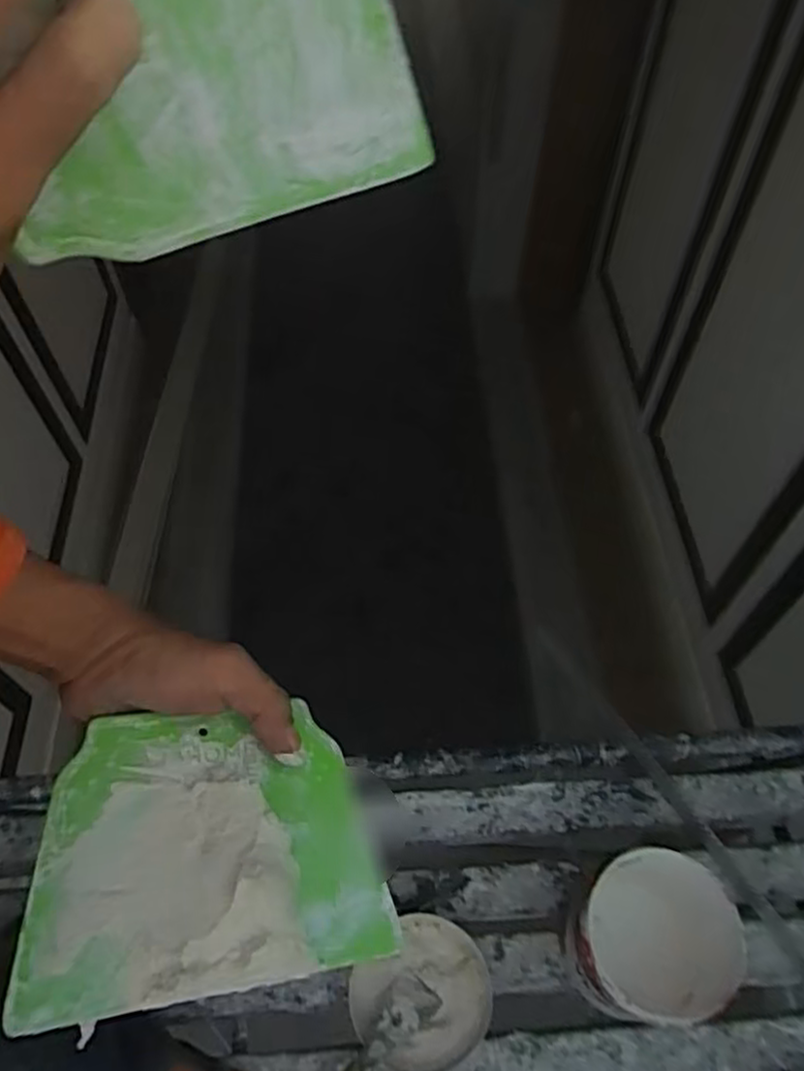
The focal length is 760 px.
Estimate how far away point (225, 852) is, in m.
0.349
